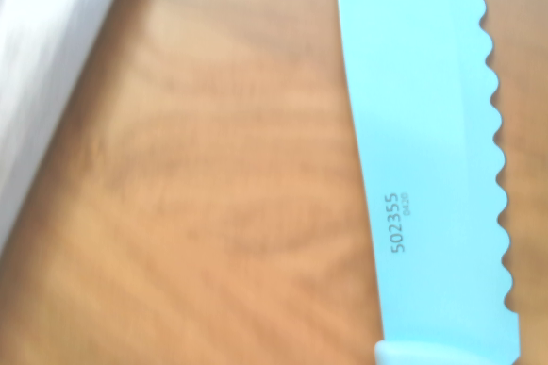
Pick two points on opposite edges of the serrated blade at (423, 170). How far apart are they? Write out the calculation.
Actual size ≈ 3.5 cm
Edge pixels: (363, 178), (503, 161)
Apparent size = √((503 - 363)² + (178 - 161)²) = 141 px
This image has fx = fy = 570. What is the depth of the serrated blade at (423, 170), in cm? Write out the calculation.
Depth = focal length × actual size / apparent size = 570 × 3.5 / 141 = 14.1 cm
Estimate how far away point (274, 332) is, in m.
0.146
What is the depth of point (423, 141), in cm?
14.4
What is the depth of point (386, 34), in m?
0.146
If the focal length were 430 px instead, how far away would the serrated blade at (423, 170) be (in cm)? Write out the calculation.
Depth = focal length × actual size / apparent size = 430 × 3.5 / 141 = 10.7 cm
